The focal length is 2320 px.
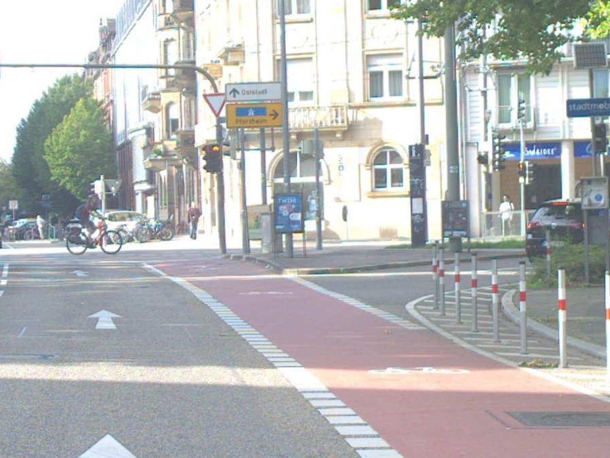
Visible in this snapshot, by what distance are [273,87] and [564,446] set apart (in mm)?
46094

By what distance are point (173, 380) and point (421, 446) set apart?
547cm

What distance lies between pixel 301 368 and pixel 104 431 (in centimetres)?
601

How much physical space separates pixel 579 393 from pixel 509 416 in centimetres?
227

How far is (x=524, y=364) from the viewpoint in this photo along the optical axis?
22149 millimetres

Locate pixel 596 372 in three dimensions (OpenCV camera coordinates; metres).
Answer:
(2.63, 1.29, 21.16)

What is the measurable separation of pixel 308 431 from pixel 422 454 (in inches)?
62.0

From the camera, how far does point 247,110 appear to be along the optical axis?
59.9 meters

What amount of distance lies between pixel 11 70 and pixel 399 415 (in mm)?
52438

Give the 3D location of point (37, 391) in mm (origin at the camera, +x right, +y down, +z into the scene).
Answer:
(-2124, 1287, 18378)

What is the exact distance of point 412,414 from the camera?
1684 cm

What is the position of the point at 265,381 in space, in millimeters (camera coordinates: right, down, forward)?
(-334, 1287, 19687)

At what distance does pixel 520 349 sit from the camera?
2455 centimetres

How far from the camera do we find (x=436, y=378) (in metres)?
20.2

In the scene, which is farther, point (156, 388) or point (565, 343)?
point (565, 343)

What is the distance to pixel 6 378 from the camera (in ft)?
65.0

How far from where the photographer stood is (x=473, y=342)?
25.6 metres

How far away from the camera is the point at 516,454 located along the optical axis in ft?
46.2

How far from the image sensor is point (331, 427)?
51.5 ft
